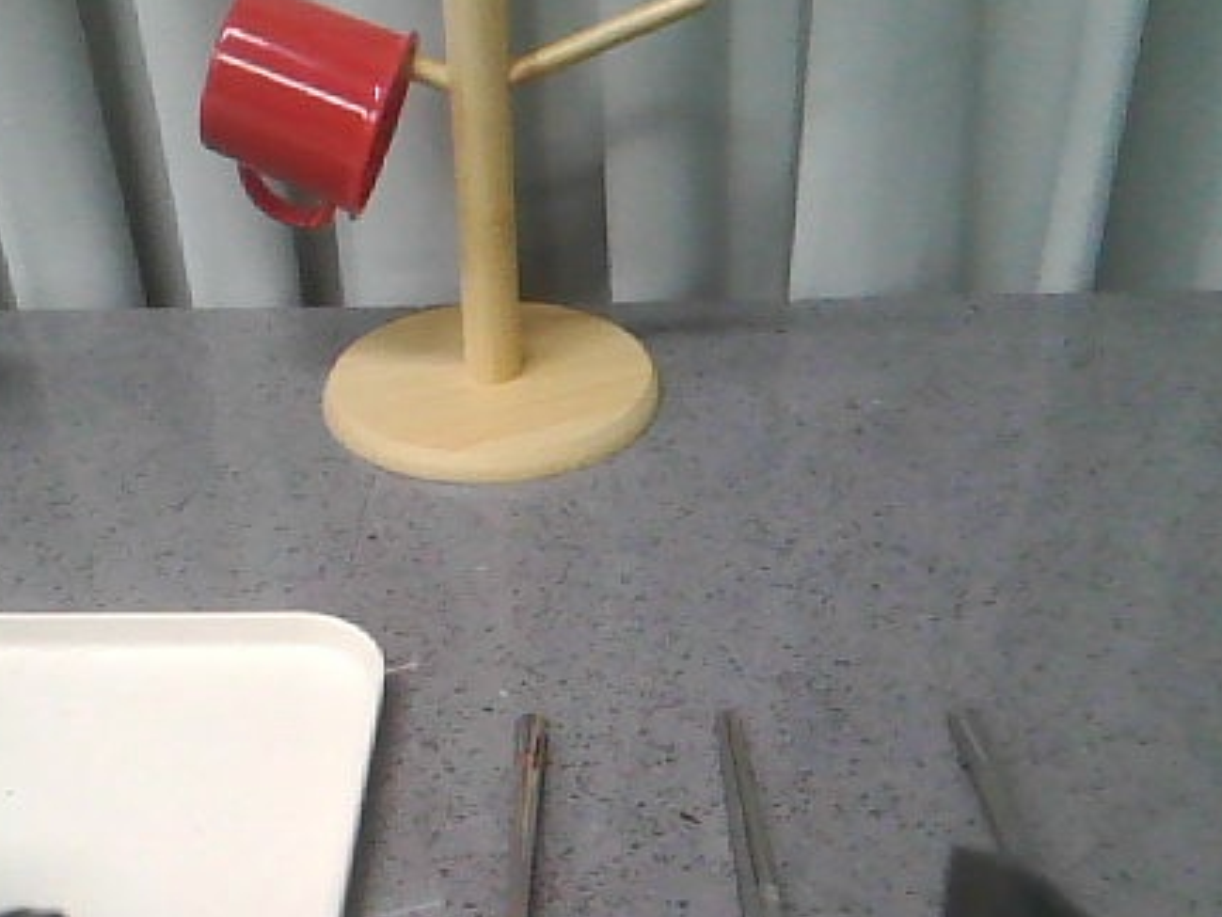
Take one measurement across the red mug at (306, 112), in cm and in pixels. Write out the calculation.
Physical size ≈ 7.1 cm
Edge pixels: (206, 77), (387, 142)
Size in pixels = sqrt((387 - 206)^2 + (142 - 77)^2) = 192 px
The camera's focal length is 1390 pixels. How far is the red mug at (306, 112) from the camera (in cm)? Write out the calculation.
Distance = focal length * physical size / size in pixels = 1390 * 7.1 / 192 = 51.4 cm
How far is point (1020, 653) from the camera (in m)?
0.463
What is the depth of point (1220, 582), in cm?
48.8
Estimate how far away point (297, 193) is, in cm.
59.5
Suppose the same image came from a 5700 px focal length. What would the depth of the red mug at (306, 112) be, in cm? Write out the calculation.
Distance = focal length * physical size / size in pixels = 5700 * 7.1 / 192 = 210.8 cm
